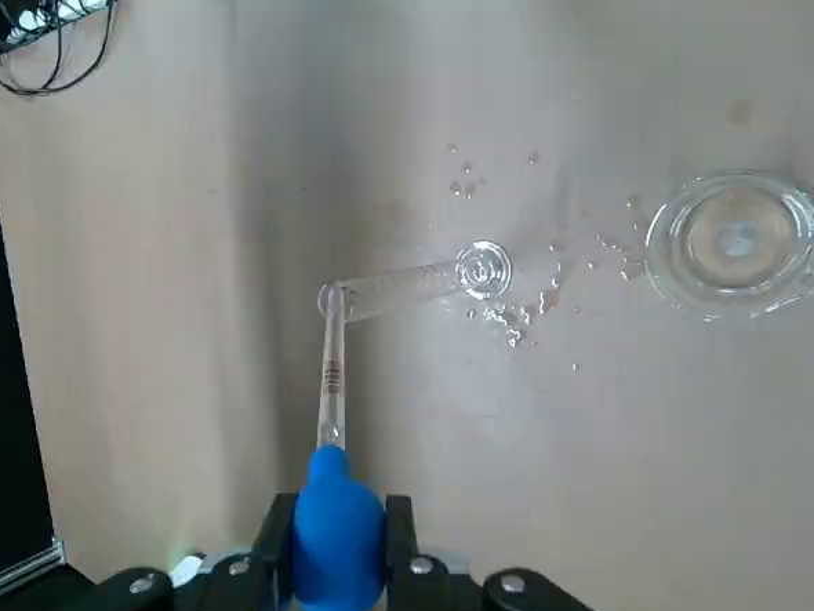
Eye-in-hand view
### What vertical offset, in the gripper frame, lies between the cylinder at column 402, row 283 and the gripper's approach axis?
0.063 meters up

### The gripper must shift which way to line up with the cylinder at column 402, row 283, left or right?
Right

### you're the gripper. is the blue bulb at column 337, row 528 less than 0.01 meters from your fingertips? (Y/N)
N

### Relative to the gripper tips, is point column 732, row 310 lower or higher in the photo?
Higher

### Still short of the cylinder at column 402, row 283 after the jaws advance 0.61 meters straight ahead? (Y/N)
N

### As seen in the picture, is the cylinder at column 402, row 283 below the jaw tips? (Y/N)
N

